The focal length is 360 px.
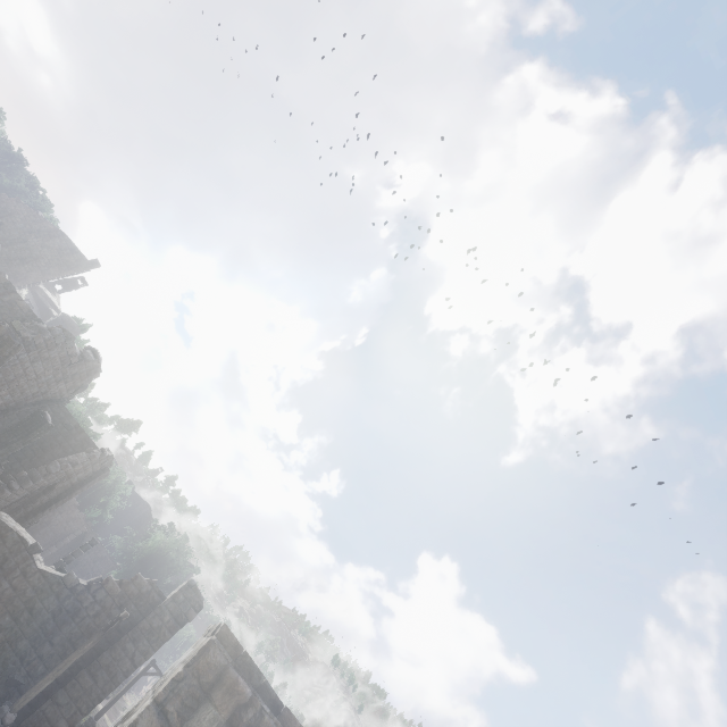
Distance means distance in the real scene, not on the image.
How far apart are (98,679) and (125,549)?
34.4m

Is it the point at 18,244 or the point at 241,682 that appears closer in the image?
the point at 241,682

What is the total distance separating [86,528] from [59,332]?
3675cm

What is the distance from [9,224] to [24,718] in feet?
186

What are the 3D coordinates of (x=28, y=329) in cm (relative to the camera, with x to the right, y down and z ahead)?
(-1033, -103, 1123)

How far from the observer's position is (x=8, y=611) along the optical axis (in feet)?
44.1

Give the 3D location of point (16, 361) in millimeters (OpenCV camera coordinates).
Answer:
(-11024, -54, 11547)

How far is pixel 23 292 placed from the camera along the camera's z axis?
71.2 metres

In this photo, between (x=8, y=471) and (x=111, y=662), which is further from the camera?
(x=8, y=471)

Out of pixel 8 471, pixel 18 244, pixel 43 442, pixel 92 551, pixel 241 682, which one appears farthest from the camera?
pixel 18 244

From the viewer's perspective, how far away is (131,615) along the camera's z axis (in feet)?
49.2

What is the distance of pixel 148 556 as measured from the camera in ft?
128

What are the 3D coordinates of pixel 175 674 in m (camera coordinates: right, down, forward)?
(-3.66, 6.05, 7.08)

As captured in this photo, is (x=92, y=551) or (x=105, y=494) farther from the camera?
(x=105, y=494)

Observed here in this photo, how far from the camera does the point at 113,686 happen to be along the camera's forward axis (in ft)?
44.7

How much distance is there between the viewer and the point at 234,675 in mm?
7102

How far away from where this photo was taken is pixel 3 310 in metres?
18.0

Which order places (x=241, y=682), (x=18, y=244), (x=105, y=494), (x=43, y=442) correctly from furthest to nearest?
(x=18, y=244)
(x=105, y=494)
(x=43, y=442)
(x=241, y=682)

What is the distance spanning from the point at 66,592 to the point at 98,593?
1.09 m

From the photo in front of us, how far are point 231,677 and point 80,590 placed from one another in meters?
12.0

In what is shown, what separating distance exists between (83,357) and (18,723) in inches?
498

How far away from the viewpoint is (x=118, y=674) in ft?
45.4

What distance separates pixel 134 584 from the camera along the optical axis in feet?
50.8
